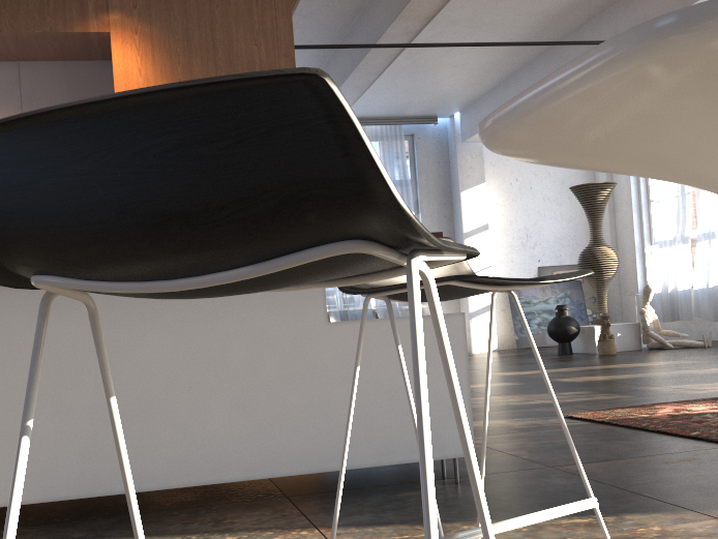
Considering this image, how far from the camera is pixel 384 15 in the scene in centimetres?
914

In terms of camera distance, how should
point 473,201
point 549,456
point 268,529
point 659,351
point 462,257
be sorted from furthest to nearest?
point 473,201
point 659,351
point 549,456
point 268,529
point 462,257

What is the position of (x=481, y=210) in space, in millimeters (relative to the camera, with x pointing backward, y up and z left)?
(-15406, 974, -2033)

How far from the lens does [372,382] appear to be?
3.41m

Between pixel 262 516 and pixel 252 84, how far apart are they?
2.70 meters

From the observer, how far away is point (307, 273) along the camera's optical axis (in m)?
0.72

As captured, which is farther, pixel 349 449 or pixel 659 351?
pixel 659 351

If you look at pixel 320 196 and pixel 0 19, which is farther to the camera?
pixel 0 19

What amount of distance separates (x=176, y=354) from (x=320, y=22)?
24.9 ft

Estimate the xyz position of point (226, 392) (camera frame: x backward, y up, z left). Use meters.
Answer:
(-3.28, -0.44, 0.48)

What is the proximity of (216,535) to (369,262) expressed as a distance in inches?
92.9

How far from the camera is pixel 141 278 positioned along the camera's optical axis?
71 cm

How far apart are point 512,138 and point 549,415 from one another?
4.45m

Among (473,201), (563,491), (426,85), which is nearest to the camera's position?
(563,491)

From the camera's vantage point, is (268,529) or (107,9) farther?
(107,9)

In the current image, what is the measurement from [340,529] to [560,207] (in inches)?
547

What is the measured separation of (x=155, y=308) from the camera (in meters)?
3.24

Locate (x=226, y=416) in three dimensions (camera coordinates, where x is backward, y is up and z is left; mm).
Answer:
(-3275, -531, 481)

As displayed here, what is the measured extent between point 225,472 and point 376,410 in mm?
603

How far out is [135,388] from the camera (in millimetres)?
3204

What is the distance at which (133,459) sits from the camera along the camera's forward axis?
3.19m

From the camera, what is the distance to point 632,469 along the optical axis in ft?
11.7

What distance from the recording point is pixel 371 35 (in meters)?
9.62
